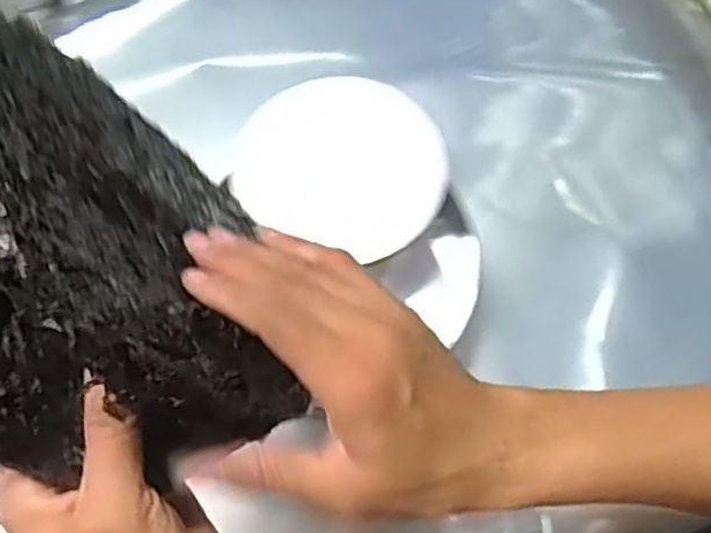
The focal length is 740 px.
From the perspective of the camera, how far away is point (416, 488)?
28.8 cm

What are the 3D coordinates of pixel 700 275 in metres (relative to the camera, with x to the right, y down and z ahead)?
(0.227, 0.006, 0.494)

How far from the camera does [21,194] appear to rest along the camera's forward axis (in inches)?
9.57

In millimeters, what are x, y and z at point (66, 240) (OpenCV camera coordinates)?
(-103, -9, 262)

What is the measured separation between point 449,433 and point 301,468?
0.199 ft

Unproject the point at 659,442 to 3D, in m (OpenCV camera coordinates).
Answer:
(0.133, 0.077, 0.325)

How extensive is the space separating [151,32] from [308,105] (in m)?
0.201

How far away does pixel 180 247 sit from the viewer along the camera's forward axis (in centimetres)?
32.8

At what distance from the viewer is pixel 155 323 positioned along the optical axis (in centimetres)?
27.4

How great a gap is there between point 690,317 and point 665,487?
212 millimetres

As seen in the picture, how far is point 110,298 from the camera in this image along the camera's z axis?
26.8 centimetres

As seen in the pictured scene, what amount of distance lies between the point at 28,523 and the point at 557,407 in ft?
0.721

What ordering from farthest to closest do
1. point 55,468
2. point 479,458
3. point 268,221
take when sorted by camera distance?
point 268,221 > point 479,458 > point 55,468

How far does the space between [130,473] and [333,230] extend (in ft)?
0.838

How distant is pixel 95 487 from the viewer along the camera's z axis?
26.1 centimetres

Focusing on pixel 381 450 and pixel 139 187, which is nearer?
pixel 381 450

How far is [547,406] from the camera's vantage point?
327mm

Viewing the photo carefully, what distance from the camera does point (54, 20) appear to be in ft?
2.005

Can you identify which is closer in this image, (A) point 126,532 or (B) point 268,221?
(A) point 126,532

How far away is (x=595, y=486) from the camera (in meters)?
0.311

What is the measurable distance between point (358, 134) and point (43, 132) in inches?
10.38

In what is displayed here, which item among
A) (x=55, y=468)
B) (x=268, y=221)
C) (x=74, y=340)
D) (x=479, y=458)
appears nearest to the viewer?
(x=74, y=340)

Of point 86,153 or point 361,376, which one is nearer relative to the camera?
point 361,376
